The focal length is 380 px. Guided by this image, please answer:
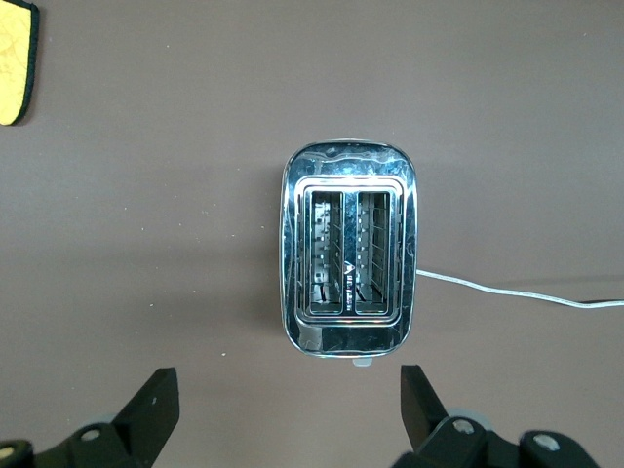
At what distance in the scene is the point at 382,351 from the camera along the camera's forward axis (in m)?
0.433

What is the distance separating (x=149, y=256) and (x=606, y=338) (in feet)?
2.509

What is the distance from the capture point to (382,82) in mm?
587

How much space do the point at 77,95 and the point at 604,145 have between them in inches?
32.93

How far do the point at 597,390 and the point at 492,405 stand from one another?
0.586 ft

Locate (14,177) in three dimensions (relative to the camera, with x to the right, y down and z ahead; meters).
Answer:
(-0.470, -0.090, 0.585)

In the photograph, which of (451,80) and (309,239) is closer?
(309,239)

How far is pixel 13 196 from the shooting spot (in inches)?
23.08

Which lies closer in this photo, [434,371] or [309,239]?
[309,239]

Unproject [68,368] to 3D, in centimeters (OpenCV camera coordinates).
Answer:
(-40.1, 21.6, 61.0)

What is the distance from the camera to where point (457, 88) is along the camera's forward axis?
1.936ft

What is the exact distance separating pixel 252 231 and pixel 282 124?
175 millimetres

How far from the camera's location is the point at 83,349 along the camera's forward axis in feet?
1.992

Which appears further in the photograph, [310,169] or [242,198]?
[242,198]

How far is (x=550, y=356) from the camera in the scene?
626 mm

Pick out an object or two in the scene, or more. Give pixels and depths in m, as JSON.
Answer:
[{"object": "toaster", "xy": [348, 249], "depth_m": 0.424}]

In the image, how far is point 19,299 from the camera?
59.8 cm

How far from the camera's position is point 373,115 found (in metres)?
0.591
